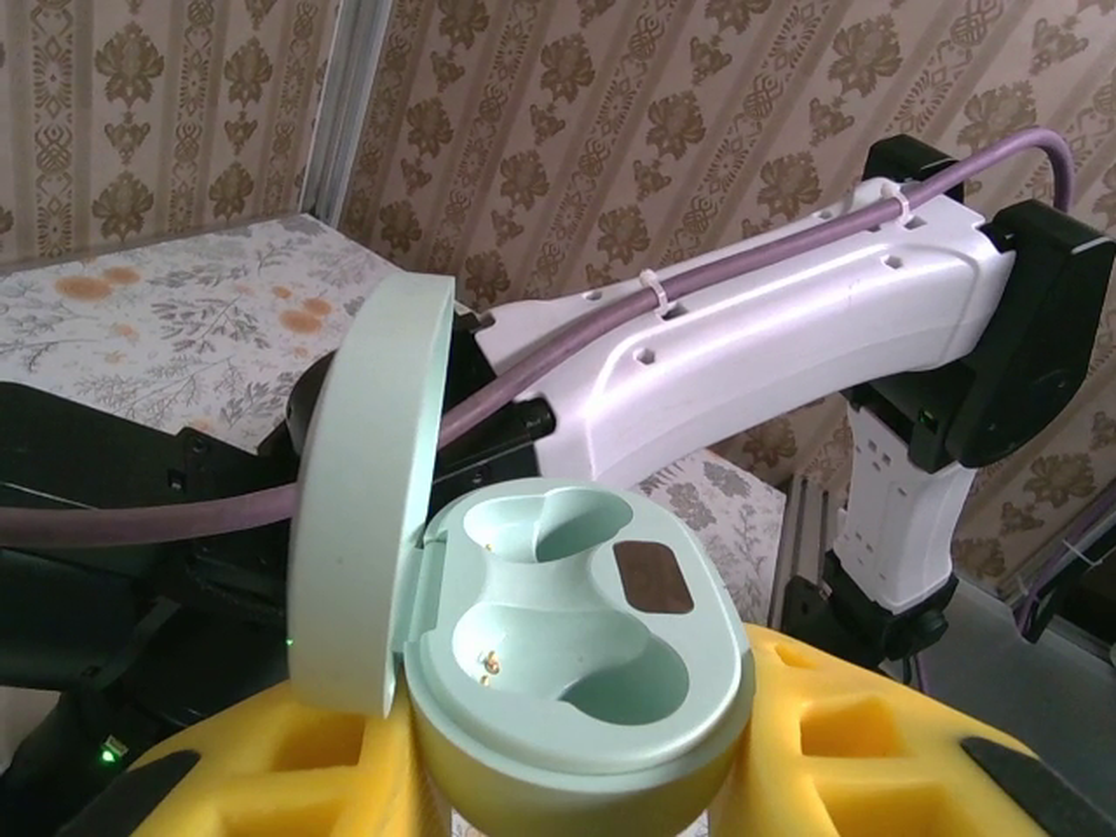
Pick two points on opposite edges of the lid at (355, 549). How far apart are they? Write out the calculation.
True span ~ 4.6 cm
Opposite edges: (333, 707), (395, 274)
Span in the image = sqrt((395 - 333)**2 + (707 - 274)**2) = 437 px
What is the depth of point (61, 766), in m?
0.20
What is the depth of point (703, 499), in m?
0.72
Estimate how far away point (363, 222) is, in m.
0.94
